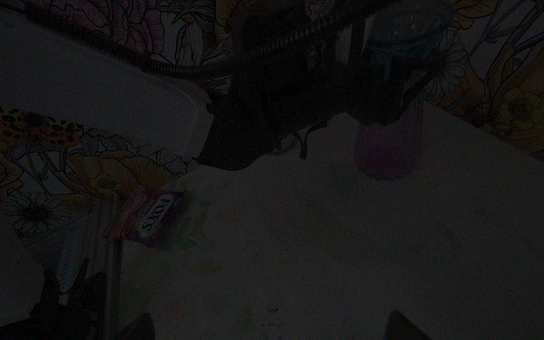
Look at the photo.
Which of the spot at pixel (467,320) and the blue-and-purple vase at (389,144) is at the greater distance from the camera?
the blue-and-purple vase at (389,144)
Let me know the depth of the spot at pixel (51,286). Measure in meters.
0.28 m
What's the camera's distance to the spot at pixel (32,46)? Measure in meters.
0.16 m
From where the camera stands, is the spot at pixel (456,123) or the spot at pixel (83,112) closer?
the spot at pixel (83,112)
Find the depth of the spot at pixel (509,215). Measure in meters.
0.32 m
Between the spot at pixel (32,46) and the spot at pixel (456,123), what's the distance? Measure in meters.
0.59 m
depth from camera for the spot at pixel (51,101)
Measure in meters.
0.17 m
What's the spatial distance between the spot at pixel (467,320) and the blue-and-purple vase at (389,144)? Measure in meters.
0.23 m
